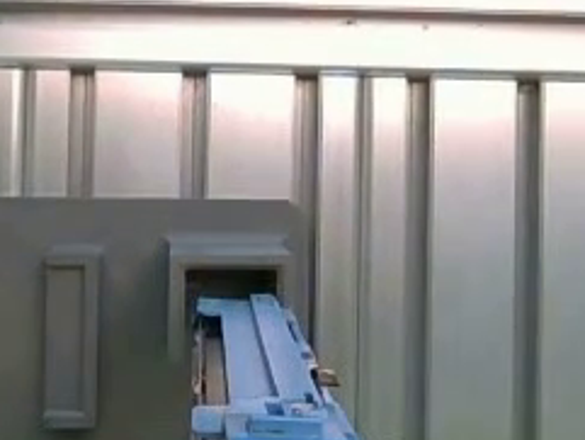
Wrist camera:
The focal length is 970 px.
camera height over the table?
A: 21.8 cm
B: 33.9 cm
B: 33.9 cm
